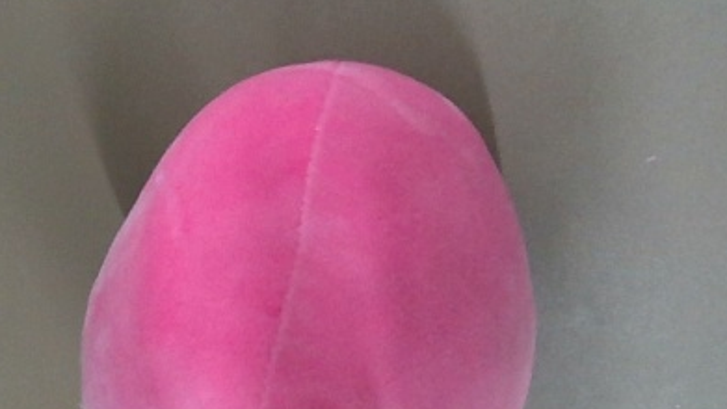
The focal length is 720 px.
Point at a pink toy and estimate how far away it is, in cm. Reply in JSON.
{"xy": [309, 324], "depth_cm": 16.0}
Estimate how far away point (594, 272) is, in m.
0.264
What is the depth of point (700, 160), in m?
0.238
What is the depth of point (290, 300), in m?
0.161
